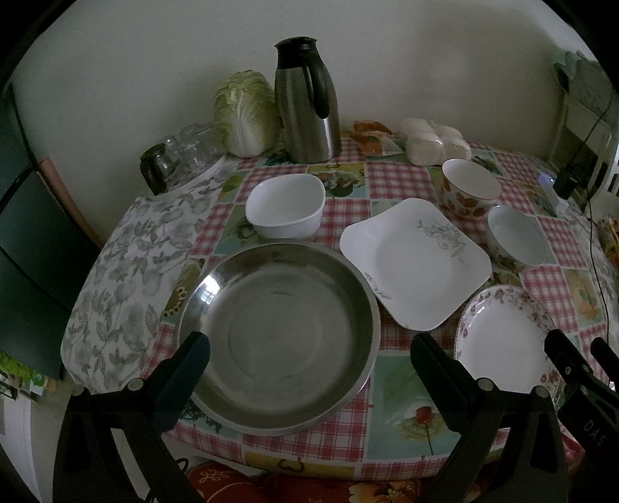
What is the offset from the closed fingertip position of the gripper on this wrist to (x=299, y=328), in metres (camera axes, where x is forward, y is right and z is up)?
(0.140, -0.011, -0.038)

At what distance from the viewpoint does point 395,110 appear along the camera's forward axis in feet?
1.665

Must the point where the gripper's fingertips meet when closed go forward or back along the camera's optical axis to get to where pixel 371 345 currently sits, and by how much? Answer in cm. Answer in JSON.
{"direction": "forward", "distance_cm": 8.3}

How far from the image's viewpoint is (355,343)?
24.4cm

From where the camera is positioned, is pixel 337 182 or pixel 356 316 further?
pixel 337 182

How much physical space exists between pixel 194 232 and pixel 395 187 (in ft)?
1.237

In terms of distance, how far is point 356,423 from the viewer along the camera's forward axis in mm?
196

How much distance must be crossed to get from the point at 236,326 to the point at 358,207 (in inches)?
10.24

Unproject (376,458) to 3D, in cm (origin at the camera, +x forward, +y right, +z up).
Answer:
(16.9, 6.7, -18.8)

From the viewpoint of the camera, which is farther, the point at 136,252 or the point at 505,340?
the point at 136,252

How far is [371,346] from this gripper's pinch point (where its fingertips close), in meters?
0.111

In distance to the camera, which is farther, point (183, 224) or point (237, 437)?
point (183, 224)

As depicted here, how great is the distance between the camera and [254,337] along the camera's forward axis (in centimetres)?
27.0

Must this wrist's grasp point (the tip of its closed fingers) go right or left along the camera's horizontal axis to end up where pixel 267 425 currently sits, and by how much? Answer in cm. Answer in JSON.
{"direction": "left", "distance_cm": 3.8}

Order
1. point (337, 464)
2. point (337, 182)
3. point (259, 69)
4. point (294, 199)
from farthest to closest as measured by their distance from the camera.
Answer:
point (259, 69), point (337, 182), point (294, 199), point (337, 464)

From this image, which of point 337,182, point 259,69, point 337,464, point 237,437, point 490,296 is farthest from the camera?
point 259,69

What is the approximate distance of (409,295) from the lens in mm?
267

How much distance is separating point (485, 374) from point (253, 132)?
584 millimetres

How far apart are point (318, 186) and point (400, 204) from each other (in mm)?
124

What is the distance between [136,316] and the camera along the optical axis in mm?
310

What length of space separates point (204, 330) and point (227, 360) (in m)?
0.052

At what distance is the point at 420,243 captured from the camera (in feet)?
1.013

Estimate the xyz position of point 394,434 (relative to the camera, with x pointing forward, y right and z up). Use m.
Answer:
(0.182, 0.085, -0.168)

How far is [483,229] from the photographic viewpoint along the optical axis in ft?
1.026

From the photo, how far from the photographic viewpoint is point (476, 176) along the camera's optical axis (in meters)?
0.314

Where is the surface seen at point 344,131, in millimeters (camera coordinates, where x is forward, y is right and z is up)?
(561, 97, 362)

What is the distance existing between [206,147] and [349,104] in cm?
38.7
